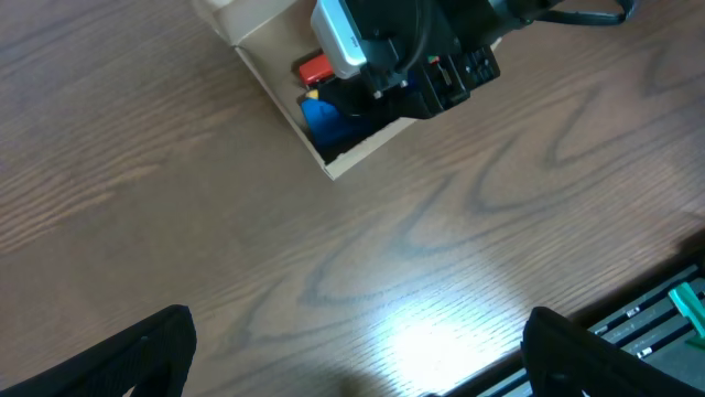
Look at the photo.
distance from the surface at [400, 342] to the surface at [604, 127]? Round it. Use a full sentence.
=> Measured in 3D, the distance from the surface at [400, 342] to the surface at [604, 127] is 13 in.
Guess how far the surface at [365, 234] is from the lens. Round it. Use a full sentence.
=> The image puts the surface at [365, 234] at a depth of 16 in.
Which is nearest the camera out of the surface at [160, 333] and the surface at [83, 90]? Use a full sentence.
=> The nearer to the camera, of the surface at [160, 333] and the surface at [83, 90], is the surface at [160, 333].
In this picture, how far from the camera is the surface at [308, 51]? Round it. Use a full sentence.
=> The distance from the camera to the surface at [308, 51] is 16 in.
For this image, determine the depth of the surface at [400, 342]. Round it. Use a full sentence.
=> Seen from the camera, the surface at [400, 342] lies at a depth of 15 in.
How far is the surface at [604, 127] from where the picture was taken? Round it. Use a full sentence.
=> The depth of the surface at [604, 127] is 16 in.
